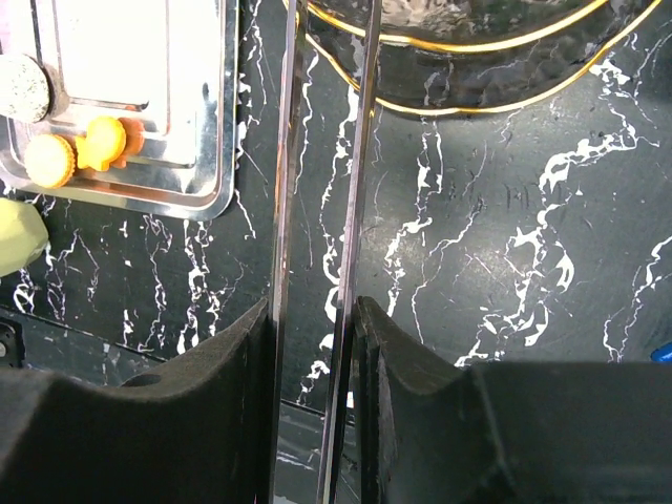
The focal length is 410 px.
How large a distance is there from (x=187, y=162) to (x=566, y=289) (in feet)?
1.057

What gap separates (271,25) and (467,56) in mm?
145

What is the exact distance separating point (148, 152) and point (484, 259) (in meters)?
0.297

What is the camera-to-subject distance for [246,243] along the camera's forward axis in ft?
1.192

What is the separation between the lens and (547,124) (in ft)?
0.919

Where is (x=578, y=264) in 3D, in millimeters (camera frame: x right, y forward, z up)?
(177, 301, -6)

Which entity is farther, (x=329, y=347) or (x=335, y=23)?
(x=329, y=347)

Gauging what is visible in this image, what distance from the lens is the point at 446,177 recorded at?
1.005 feet

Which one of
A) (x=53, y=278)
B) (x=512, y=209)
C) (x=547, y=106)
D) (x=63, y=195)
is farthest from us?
(x=53, y=278)

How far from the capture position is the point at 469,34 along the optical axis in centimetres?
27.4

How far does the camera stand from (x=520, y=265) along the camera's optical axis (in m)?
0.312

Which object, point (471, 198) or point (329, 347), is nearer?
point (471, 198)

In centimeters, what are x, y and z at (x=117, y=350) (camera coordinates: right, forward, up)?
(-23.8, 44.3, -10.2)

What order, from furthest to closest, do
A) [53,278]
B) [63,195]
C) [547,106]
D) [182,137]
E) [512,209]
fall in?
[53,278], [63,195], [182,137], [512,209], [547,106]

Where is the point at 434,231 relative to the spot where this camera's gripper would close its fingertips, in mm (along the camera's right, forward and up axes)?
(83, 171, 36)

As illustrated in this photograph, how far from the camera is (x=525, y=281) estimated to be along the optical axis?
31.4 cm

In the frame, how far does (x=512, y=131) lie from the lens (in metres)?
0.287

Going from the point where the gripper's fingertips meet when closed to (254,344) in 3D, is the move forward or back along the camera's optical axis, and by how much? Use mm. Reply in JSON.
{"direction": "back", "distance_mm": 52}

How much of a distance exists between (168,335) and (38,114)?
9.25 inches

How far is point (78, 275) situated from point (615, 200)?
484mm

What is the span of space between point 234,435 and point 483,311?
289 mm

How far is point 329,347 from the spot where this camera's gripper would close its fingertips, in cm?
23.3

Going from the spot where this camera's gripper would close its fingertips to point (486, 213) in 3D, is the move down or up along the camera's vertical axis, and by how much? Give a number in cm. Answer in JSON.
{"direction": "up", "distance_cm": 4.8}

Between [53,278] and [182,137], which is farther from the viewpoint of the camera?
[53,278]

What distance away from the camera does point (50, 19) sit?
0.345 meters

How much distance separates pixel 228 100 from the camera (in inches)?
12.76

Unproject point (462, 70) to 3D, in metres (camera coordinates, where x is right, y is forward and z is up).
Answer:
(0.086, 0.282, 0.127)
